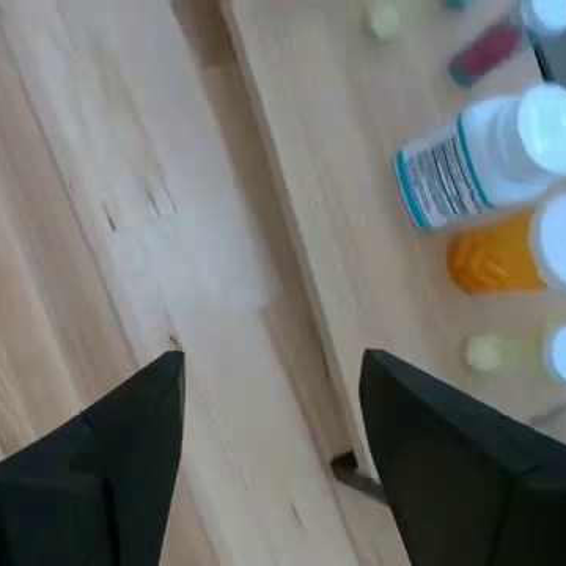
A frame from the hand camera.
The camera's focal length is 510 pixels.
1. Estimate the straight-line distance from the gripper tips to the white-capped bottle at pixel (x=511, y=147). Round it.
0.17 meters
